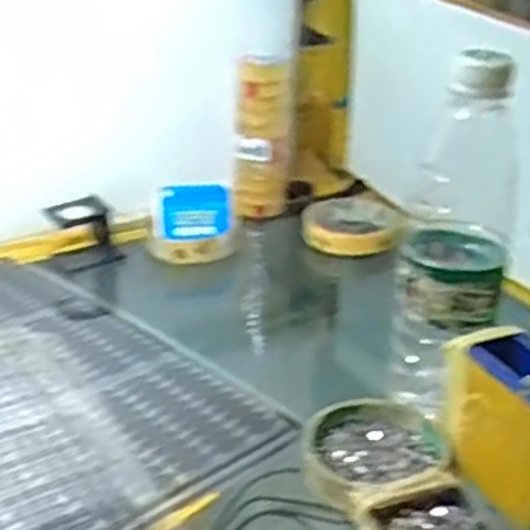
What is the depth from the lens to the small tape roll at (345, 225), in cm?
79.1
